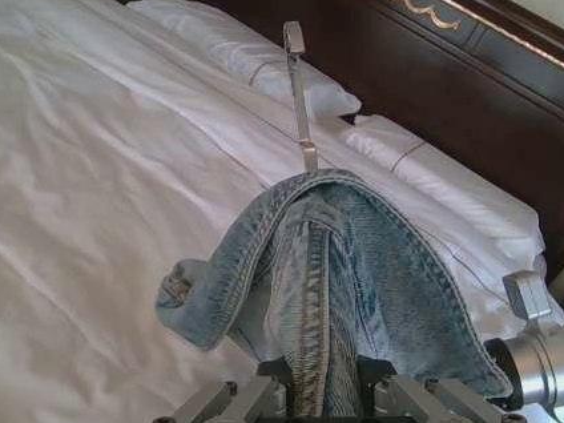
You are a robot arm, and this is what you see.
is the surface at (x=201, y=67) behind the surface at (x=141, y=366) depth-wise
Answer yes or no.
yes
Which sits closer to the camera, the surface at (x=160, y=13) or the surface at (x=87, y=140), in this frame?
the surface at (x=87, y=140)
Let me know the depth of the surface at (x=543, y=236).
about 188 cm
What's the camera depth reading for the surface at (x=164, y=68)?
about 129 cm
